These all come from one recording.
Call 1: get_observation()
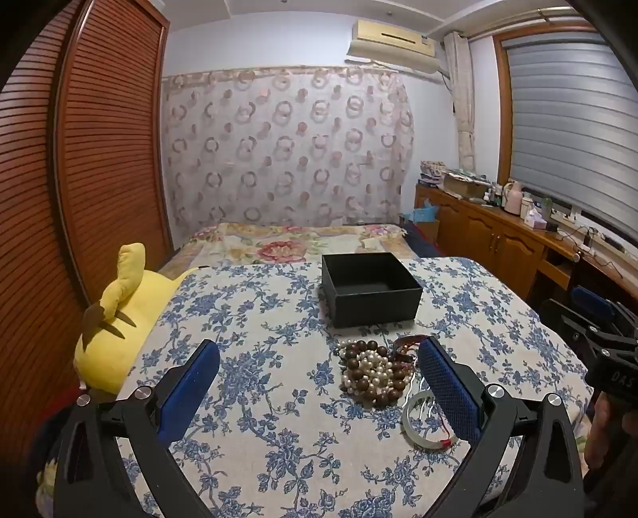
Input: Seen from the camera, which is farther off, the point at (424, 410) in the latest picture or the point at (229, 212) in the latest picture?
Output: the point at (229, 212) in the latest picture
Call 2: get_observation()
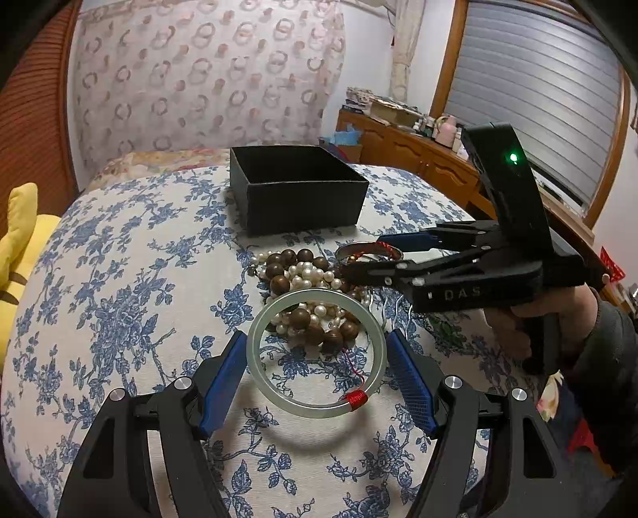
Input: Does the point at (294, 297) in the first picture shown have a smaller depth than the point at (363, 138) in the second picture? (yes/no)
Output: yes
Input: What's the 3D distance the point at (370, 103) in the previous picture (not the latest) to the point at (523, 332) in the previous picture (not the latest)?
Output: 88.2 inches
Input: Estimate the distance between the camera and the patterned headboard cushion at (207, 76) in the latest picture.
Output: 51.4 inches
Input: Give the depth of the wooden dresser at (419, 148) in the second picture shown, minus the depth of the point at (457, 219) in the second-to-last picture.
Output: -12.0 inches
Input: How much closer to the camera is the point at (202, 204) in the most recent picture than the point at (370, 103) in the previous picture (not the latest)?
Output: 61.2 inches
